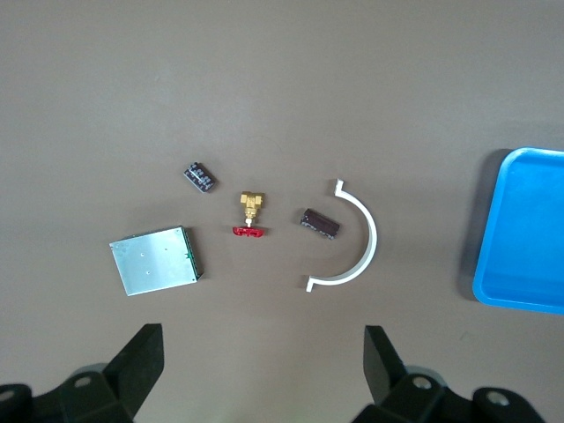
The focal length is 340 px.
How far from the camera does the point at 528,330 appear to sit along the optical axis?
607 millimetres

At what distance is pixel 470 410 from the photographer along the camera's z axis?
0.10 metres

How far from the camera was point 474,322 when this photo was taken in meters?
0.61

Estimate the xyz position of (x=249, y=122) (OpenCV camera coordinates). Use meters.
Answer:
(-0.058, -0.154, 0.563)

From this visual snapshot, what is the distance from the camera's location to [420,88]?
54.0 cm

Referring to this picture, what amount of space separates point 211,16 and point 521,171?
0.56m

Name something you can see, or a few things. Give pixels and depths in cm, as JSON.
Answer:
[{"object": "white bracket", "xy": [373, 238], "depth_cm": 56.7}]

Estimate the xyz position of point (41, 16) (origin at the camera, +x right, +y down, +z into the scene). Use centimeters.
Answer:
(-39.1, -32.1, 54.7)

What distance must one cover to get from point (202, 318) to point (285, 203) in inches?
10.51

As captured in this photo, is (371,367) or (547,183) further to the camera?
(547,183)

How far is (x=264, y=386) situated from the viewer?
654mm

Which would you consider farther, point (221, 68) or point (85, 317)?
point (85, 317)

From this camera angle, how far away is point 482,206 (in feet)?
1.87

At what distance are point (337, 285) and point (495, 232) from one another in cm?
28.2

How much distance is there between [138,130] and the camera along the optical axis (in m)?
0.57

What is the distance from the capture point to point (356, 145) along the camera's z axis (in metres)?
0.56

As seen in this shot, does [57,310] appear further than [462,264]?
Yes

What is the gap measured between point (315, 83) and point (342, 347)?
1.536 feet
